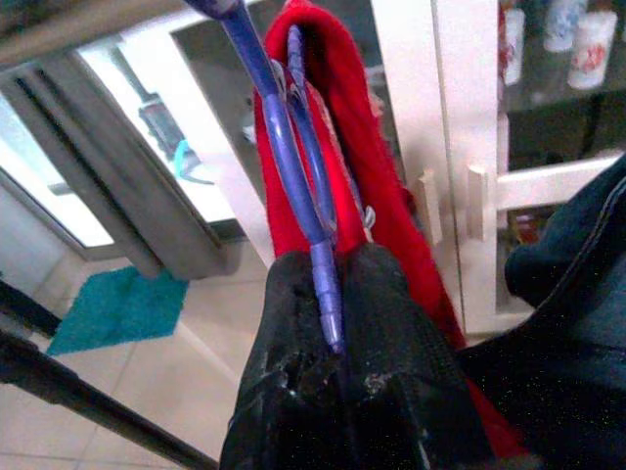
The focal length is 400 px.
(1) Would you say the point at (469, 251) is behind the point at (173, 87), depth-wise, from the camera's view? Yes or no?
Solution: Yes.
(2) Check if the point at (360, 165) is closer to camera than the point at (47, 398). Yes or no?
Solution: Yes.
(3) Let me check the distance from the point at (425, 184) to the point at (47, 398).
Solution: 46.2 cm.
